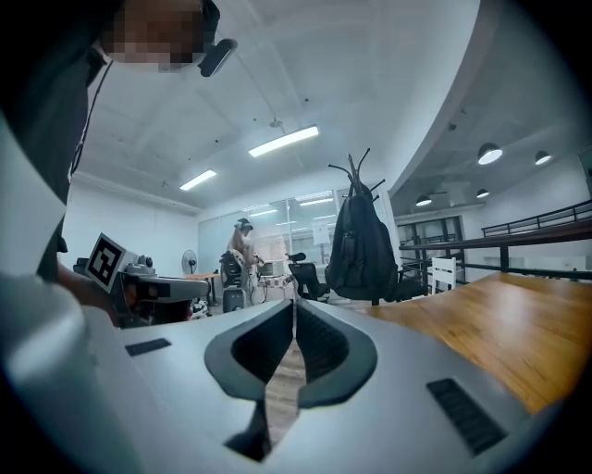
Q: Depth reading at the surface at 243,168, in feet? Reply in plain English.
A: About 11.2 feet from the camera.
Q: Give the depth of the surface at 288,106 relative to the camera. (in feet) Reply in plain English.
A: About 6.7 feet from the camera.
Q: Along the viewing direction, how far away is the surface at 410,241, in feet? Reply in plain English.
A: Somewhere near 16.5 feet.
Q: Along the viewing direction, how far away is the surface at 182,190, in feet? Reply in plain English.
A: It's roughly 12.7 feet from the lens.
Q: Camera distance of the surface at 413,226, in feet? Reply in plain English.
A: Maybe 16.6 feet.
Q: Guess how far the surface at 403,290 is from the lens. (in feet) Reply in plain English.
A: Depth: 4.7 feet.
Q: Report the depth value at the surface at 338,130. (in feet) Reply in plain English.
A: The depth is 8.0 feet.
